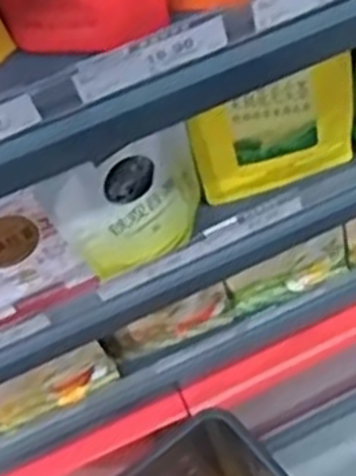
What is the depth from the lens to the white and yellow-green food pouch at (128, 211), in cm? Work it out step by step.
Opposite edges: (60, 236), (198, 177)
Physical size across the line of sight ~ 12.7 cm
Size in pixels = sqrt((198 - 60)**2 + (236 - 177)**2) = 150 px
Focal length ~ 900 px
Depth = focal length * physical size / size in pixels = 900 * 12.7 / 150 = 76.2 cm
